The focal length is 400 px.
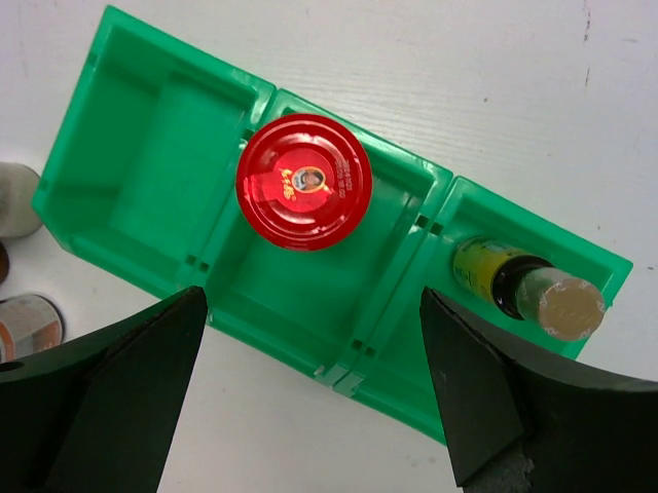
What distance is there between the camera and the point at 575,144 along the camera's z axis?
0.307 metres

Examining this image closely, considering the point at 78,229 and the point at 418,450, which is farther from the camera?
the point at 418,450

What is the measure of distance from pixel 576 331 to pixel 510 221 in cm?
9.1

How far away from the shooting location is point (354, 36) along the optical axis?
312 mm

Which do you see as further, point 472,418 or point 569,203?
point 569,203

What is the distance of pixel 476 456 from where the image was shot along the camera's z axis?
9.5 centimetres

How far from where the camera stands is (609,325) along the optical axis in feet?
1.047

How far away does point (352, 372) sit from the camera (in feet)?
0.862

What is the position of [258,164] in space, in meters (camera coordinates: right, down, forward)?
(-0.034, -0.042, 0.192)

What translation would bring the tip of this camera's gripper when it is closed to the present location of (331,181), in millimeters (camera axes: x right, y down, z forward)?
(7, -50, 41)

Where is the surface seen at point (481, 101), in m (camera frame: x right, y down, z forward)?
(0.118, -0.117, 0.309)

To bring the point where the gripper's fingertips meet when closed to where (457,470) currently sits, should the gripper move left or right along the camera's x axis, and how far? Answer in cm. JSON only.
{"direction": "right", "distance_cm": 4.1}

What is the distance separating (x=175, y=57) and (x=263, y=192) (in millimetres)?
128

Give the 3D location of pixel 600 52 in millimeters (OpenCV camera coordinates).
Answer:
(204, -150, 298)

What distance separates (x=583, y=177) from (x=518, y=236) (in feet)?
0.320

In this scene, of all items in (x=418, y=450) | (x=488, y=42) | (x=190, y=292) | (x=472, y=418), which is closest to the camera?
(x=472, y=418)

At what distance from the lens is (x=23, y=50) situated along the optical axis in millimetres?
336

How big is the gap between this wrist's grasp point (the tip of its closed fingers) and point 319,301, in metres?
0.187

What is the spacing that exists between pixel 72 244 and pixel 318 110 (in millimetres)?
214

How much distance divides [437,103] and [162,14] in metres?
0.232

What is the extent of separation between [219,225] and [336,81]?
6.00 inches

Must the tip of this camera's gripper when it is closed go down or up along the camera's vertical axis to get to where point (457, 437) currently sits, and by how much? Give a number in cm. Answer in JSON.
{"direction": "down", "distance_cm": 3.3}

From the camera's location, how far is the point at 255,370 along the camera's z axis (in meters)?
0.350

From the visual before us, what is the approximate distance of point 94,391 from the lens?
3.09 inches

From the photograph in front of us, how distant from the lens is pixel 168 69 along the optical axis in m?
0.316

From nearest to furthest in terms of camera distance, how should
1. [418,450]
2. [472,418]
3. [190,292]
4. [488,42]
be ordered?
[472,418] → [190,292] → [488,42] → [418,450]
